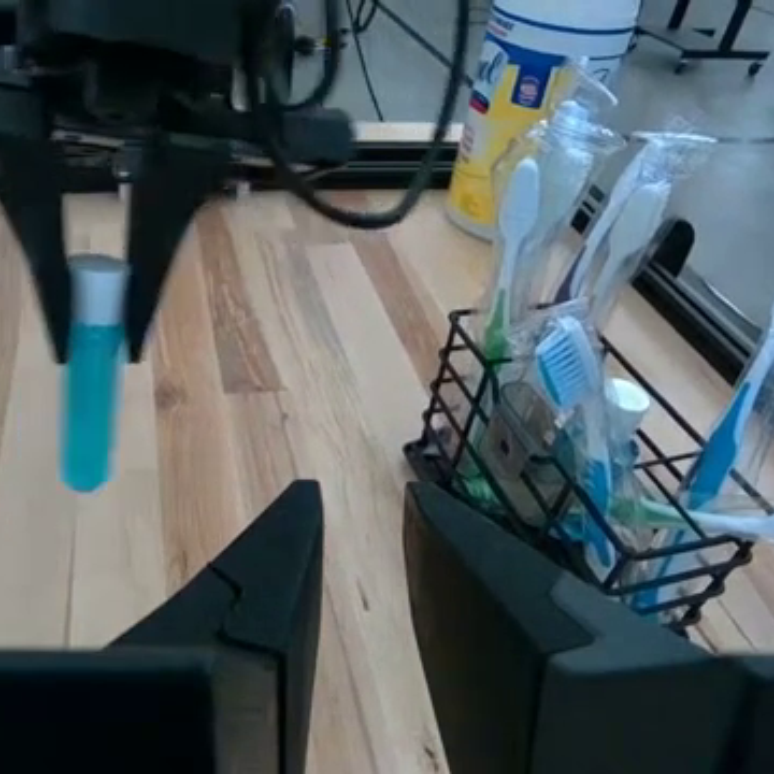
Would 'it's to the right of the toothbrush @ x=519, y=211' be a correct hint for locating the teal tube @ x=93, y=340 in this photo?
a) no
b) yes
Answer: a)
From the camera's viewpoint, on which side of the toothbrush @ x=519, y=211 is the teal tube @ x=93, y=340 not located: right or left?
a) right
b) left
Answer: a)
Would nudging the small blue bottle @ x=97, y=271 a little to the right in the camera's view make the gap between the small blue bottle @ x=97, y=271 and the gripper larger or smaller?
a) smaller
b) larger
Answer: a)
